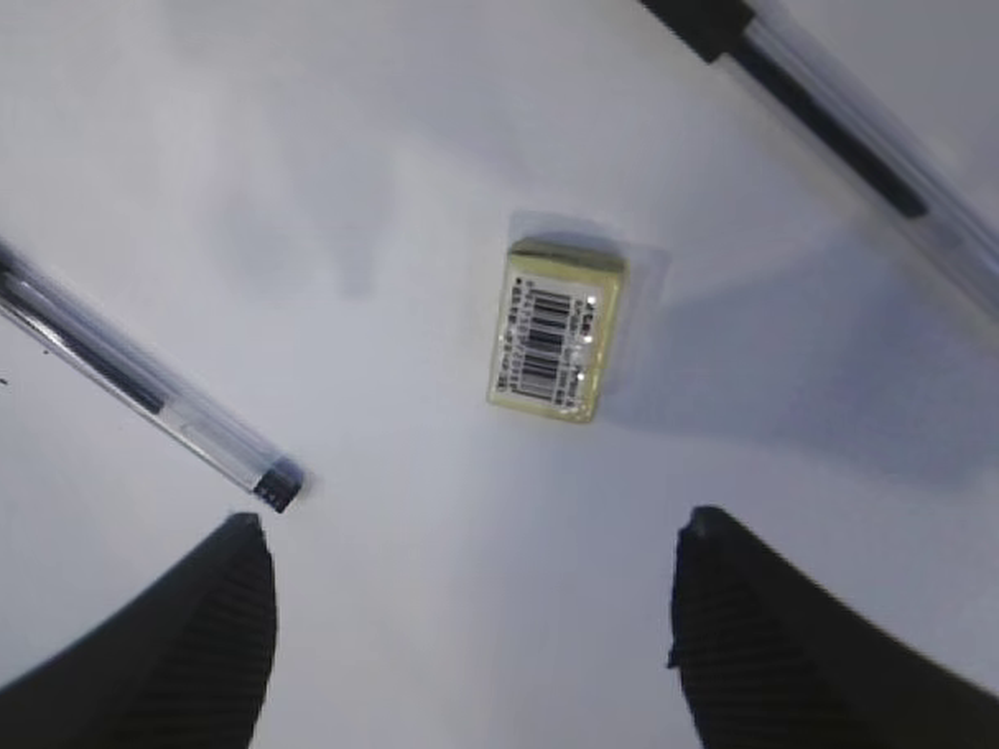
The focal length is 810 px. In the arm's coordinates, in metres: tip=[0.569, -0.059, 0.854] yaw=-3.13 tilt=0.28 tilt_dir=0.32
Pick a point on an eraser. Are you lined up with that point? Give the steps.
Eraser: pixel (552, 338)
Going straight down, the gripper lands at: (525, 386)
Gap right in the image ≈ 0.004 m
Gap up in the image ≈ 0.011 m
Image right, in the arm's axes = (cos(yaw), sin(yaw)) = (cos(-3.13), sin(-3.13)) = (-1.000, -0.012)
Image up, in the arm's axes = (-sin(yaw), cos(yaw)) = (0.012, -1.000)
Move = gap right · image right + gap up · image up = 0.004 · (-1.000, -0.012) + 0.011 · (0.012, -1.000) = (-0.004, -0.011) m
New position = tip + move = (0.569, -0.059) + (-0.004, -0.011) = (0.565, -0.070) m
Length of the move = √((-0.004)² + (-0.011)²) = 0.012 m
Lined up (within 0.02 m)? 0.012 < 0.02, so yes
